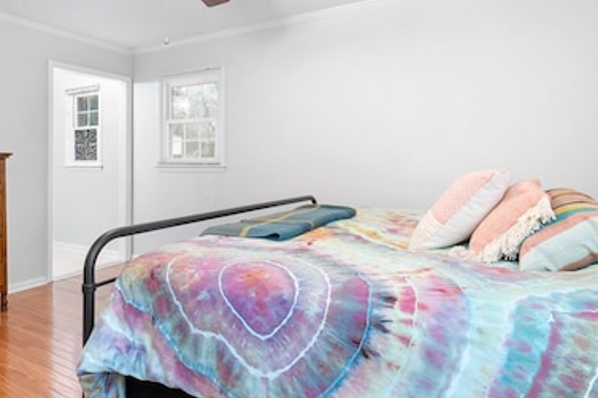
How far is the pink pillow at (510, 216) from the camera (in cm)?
149.0
